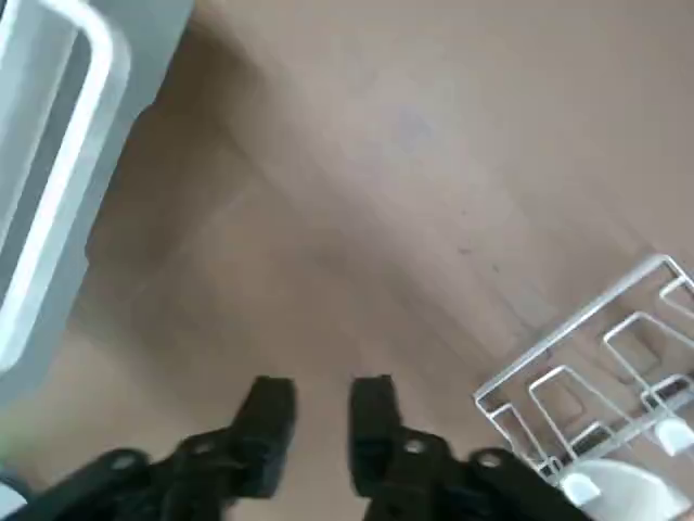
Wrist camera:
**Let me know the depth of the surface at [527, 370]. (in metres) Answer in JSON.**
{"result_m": 0.425}

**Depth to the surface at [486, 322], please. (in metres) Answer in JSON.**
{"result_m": 0.419}

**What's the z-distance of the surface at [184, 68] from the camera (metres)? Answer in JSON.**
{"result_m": 0.395}

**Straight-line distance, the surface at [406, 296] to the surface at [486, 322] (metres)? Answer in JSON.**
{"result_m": 0.084}

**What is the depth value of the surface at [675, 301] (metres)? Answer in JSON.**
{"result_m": 0.396}

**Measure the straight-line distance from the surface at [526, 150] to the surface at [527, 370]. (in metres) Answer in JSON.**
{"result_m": 0.218}

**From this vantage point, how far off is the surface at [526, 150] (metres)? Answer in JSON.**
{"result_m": 0.382}

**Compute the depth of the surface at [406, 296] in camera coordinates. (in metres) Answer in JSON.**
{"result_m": 0.422}

